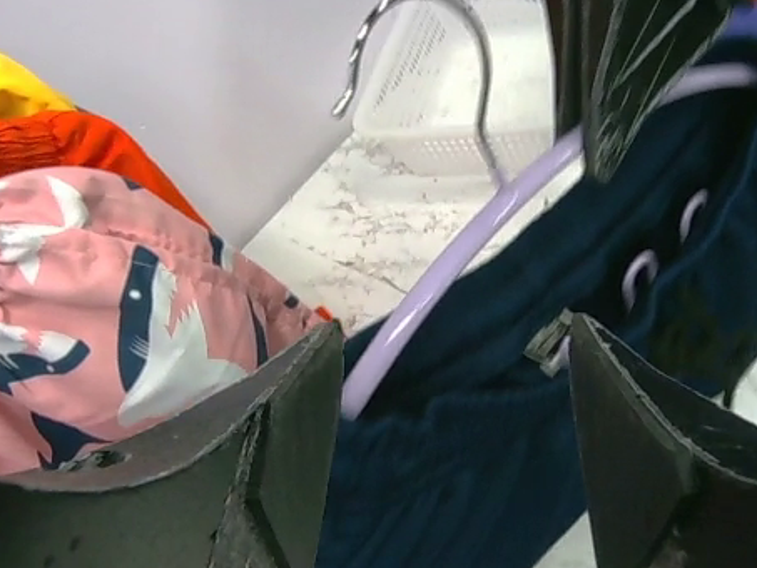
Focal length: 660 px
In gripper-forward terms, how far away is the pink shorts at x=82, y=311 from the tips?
7.8 cm
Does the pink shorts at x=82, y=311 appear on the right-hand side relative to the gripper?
no
